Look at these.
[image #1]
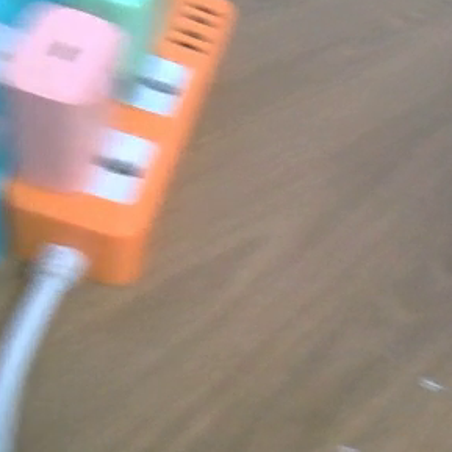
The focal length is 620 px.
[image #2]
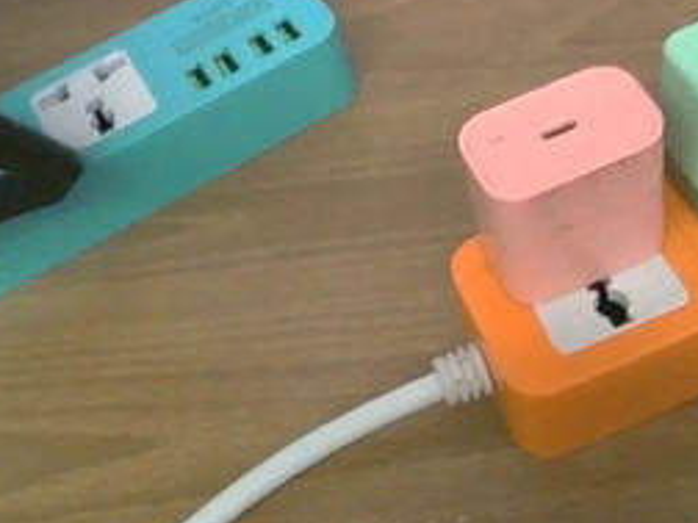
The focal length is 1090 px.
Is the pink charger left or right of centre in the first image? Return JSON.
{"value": "left"}

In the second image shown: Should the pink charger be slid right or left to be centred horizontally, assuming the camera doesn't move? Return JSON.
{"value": "left"}

